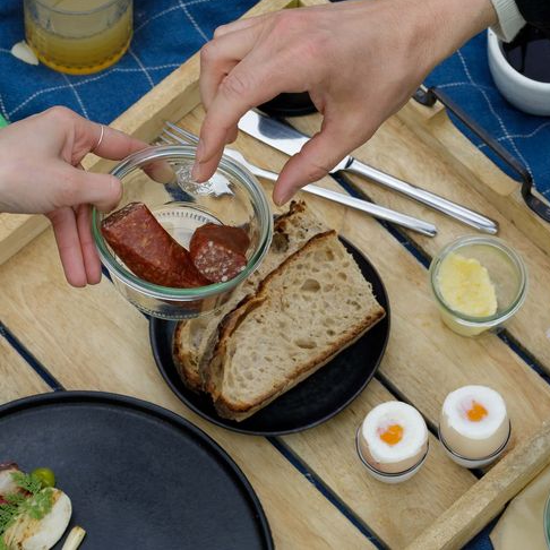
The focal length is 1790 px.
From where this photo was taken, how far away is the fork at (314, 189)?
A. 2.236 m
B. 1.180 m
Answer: B. 1.180 m
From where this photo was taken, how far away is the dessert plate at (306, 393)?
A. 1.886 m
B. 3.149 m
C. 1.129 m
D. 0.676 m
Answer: C. 1.129 m
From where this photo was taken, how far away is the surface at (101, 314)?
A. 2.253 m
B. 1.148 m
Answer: B. 1.148 m
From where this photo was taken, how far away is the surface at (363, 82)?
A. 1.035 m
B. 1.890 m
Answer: A. 1.035 m
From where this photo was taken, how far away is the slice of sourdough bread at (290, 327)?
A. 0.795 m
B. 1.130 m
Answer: B. 1.130 m
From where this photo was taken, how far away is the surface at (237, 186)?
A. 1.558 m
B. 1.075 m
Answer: B. 1.075 m
